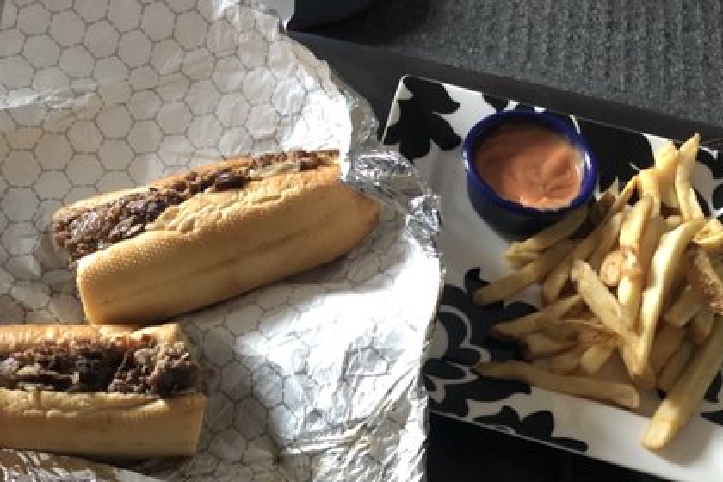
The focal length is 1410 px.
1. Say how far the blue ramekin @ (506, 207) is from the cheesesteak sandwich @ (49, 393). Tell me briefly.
About 10.9 in apart.
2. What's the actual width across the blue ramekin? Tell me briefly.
I'd say 2.9 in.
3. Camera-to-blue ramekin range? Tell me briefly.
It's about 31.2 in away.
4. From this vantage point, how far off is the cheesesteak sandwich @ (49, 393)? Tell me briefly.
That's 27.2 in.
